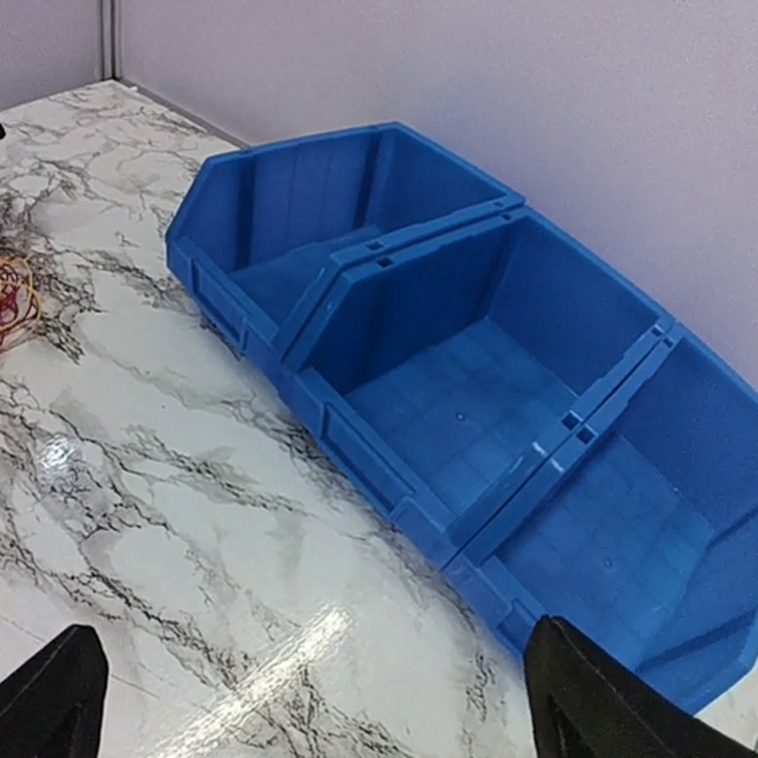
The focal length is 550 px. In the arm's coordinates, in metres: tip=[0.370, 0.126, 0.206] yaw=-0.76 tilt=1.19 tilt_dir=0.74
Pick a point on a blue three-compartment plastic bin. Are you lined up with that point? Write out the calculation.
Blue three-compartment plastic bin: at (423, 241)
Going straight down, the gripper lands at: (252, 742)
Offset right in the image ≈ 0.088 m
Offset up in the image ≈ 0.274 m
Image right, in the arm's axes = (cos(yaw), sin(yaw)) = (cos(-0.76), sin(-0.76)) = (0.725, -0.689)
Image up, in the arm's axes = (-sin(yaw), cos(yaw)) = (0.689, 0.725)
Move = offset right × image right + offset up × image up = 0.088 × (0.725, -0.689) + 0.274 × (0.689, 0.725) = (0.253, 0.138) m
Goal = tip + move = (0.370, 0.126) + (0.253, 0.138) = (0.623, 0.264) m
Length of the move = √(0.253² + 0.138²) = 0.288 m
Lined up (within 0.02 m)? 0.288 ≥ 0.02, so no
